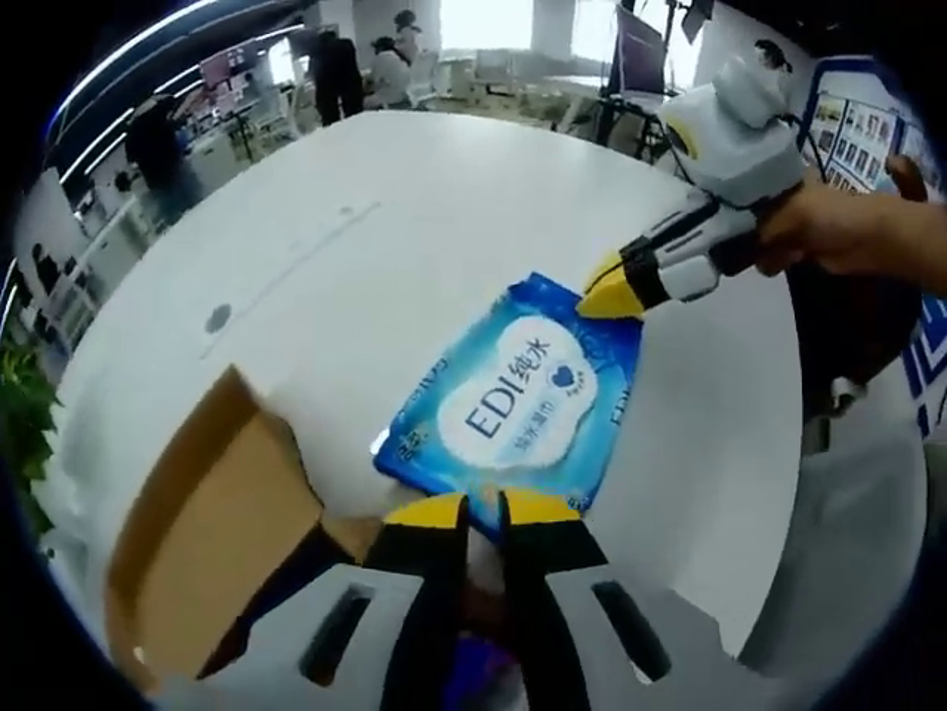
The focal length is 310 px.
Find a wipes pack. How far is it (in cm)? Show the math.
Position in the image: (518, 397)
Opposite edges: (444, 351), (610, 451)
Size in the image = √((610 - 444)² + (451 - 351)²) = 194 px
Actual size ≈ 11.6 cm
Distance from the camera = focal length × actual size / size in the image = 310 × 11.6 / 194 = 18.5 cm
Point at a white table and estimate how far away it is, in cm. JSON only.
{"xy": [370, 222], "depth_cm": 33.5}
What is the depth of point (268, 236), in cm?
33.6
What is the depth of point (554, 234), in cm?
32.0
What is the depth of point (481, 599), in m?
0.132
